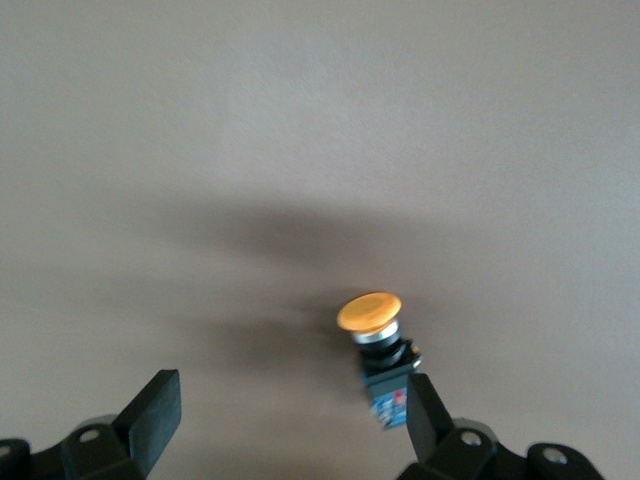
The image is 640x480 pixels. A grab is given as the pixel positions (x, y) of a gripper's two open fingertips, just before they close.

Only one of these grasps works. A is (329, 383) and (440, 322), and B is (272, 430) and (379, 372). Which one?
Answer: A

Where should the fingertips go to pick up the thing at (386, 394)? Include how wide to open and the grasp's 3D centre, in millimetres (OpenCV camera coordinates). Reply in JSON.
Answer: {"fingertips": [[342, 368], [428, 337]], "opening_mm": 60, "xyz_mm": [41, 73, 255]}

